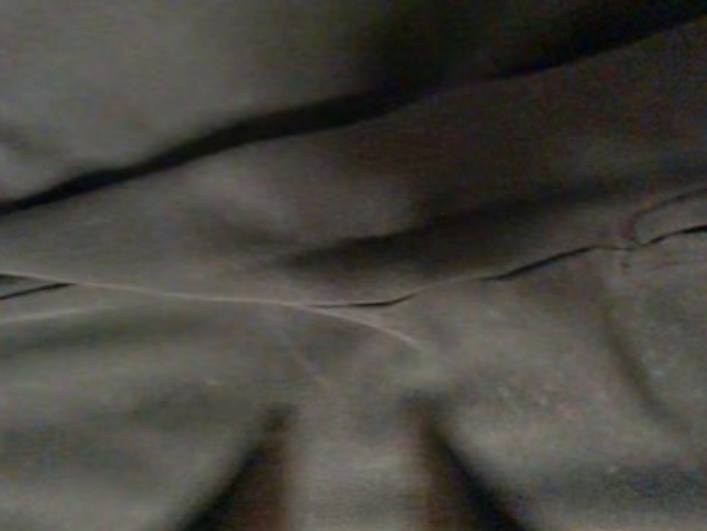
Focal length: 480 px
When pixel (367, 384) and pixel (416, 106) are compared by distance to the camera, the closer is pixel (416, 106).
When pixel (215, 145) and pixel (111, 480) are compared by distance to the camera, the closer is pixel (215, 145).
The picture puts pixel (36, 53) at a depth of 132 mm.
The Euclidean distance from pixel (367, 158) to pixel (215, 145) measures 44 mm.
From the lens, pixel (367, 158) is about 132 mm away.
As far as I can tell, pixel (72, 21) is 128 mm from the camera.
The straight-line distance between pixel (367, 384) and pixel (36, 53) is 138 mm.
